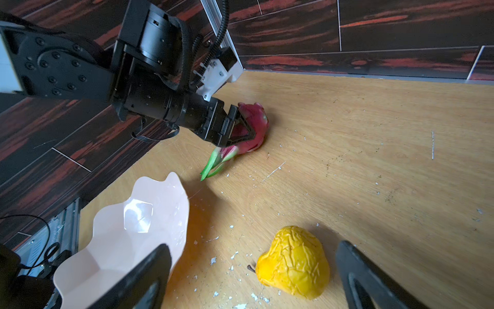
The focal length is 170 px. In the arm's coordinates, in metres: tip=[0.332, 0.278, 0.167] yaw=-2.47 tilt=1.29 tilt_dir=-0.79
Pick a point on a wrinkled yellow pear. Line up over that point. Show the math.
Wrinkled yellow pear: pixel (293, 262)
Spot straight below the gripper: (295, 293)
Offset right in the image ~ 0.005 m
Offset up in the image ~ 0.022 m
Image right, in the arm's axes = (cos(yaw), sin(yaw)) = (cos(-2.47), sin(-2.47)) = (-0.783, -0.622)
Image up, in the arm's axes = (-sin(yaw), cos(yaw)) = (0.622, -0.783)
Move = offset right * image right + offset up * image up = 0.005 * (-0.783, -0.622) + 0.022 * (0.622, -0.783) = (0.010, -0.020) m
Target = tip + move = (0.332, 0.278) + (0.010, -0.020) = (0.342, 0.258) m
Length of the move = sqrt(0.010**2 + (-0.020)**2) = 0.022 m
Lined up before the move (within 0.02 m)? 0.022 >= 0.02, so no
